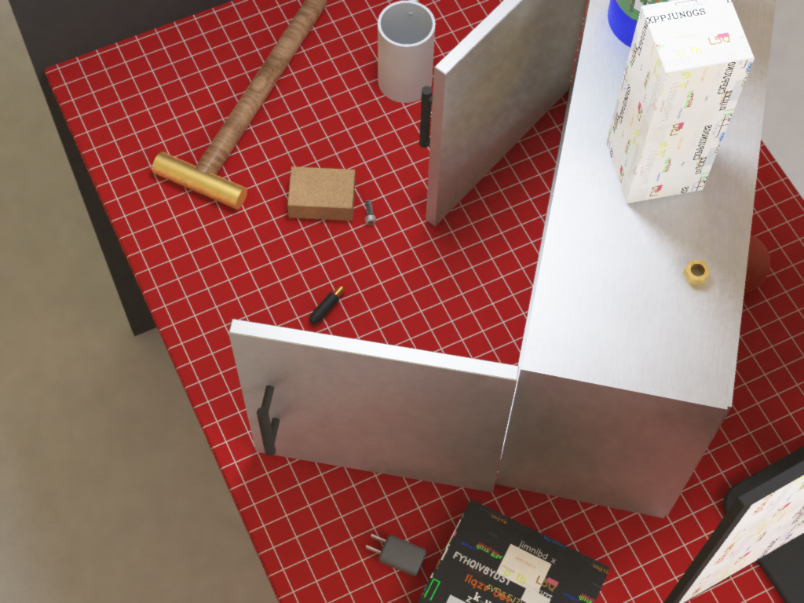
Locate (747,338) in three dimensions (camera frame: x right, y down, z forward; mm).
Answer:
(382, 41, 1526)

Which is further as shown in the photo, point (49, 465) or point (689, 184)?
point (49, 465)

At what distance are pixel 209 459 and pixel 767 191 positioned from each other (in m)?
1.05

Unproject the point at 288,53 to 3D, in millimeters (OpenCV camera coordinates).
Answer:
(-137, -299, 1667)

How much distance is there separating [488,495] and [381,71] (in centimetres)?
52.5

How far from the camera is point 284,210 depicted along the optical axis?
5.224 feet

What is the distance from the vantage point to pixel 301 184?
5.167 ft

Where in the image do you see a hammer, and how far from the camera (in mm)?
(239,118), 1619 mm

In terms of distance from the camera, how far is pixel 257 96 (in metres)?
1.64

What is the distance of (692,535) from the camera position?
1424mm

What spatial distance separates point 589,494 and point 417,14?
59.0 cm

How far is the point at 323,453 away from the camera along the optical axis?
56.07 inches

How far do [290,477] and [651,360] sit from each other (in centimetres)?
44.0

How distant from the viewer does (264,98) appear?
1647 mm

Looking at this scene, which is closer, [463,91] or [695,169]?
[695,169]

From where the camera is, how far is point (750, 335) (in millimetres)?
1528

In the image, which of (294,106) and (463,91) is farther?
(294,106)

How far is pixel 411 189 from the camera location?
1607 mm
